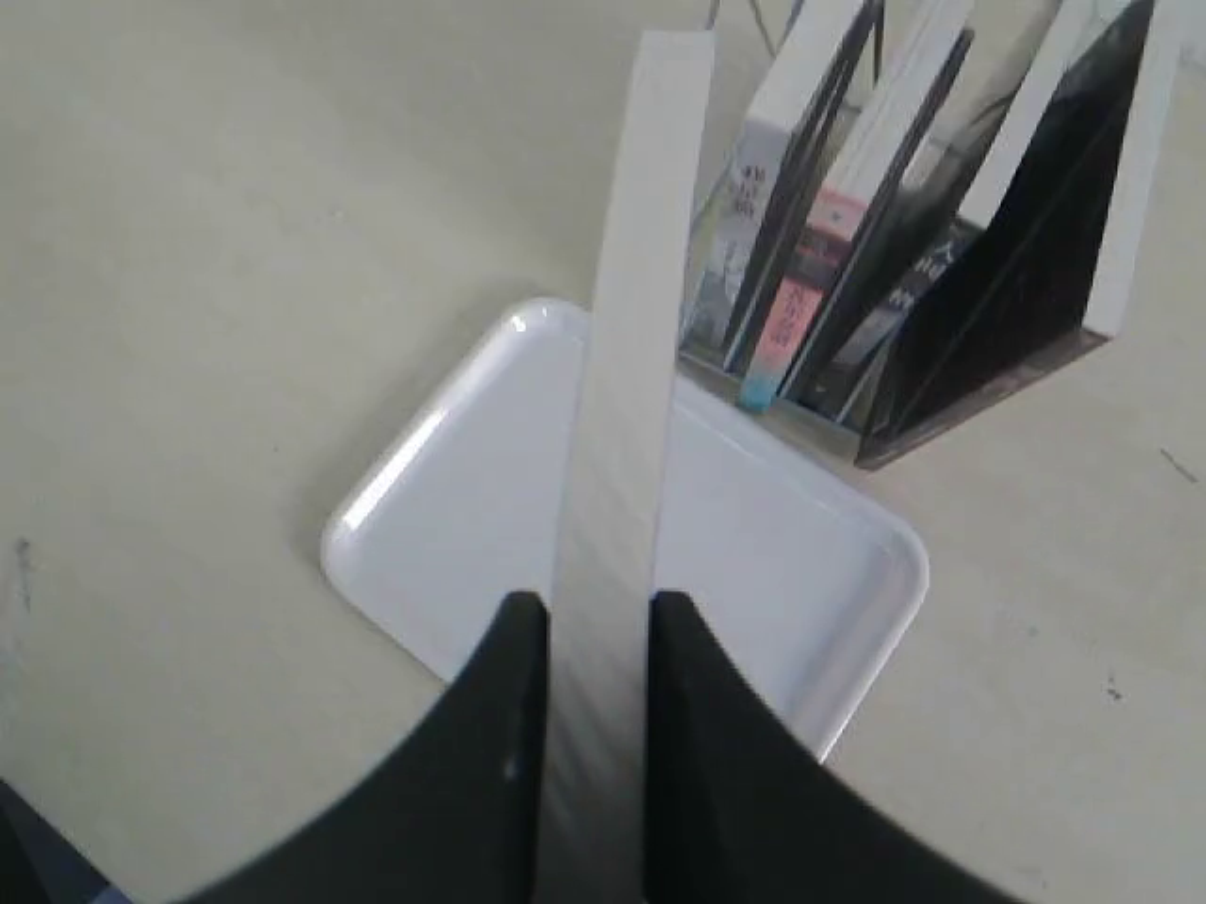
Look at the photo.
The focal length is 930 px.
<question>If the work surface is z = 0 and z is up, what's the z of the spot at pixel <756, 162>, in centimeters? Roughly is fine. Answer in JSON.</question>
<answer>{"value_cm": 18}</answer>
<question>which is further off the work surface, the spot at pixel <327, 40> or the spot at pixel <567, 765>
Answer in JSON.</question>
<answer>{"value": "spot at pixel <567, 765>"}</answer>
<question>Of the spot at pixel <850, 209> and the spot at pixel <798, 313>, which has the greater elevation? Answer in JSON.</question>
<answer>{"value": "spot at pixel <850, 209>"}</answer>
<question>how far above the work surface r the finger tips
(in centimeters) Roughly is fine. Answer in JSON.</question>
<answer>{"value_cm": 35}</answer>
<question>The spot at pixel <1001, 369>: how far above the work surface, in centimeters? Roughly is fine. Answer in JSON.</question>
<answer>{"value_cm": 16}</answer>
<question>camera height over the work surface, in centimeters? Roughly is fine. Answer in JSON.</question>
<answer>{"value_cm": 47}</answer>
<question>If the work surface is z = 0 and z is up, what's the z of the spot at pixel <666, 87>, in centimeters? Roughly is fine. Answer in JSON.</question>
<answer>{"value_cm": 36}</answer>
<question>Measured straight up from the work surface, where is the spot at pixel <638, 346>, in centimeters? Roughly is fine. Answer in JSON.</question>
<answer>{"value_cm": 36}</answer>
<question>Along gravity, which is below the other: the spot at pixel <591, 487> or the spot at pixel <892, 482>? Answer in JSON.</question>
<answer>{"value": "spot at pixel <892, 482>"}</answer>
